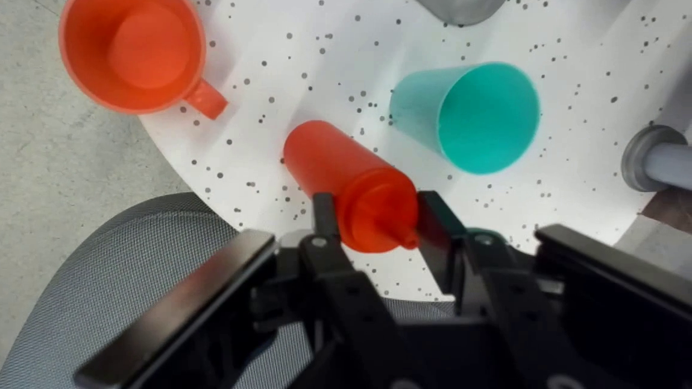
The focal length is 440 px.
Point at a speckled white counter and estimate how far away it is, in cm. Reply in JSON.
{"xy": [257, 160], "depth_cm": 24.4}
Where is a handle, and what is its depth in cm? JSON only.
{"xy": [206, 101], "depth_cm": 20.1}
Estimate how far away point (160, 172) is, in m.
0.79
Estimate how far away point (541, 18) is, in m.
0.25
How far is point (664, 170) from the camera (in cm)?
26.2
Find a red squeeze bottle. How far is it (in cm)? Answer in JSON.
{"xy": [337, 160], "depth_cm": 18.2}
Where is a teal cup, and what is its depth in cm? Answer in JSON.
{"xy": [486, 117], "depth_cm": 20.3}
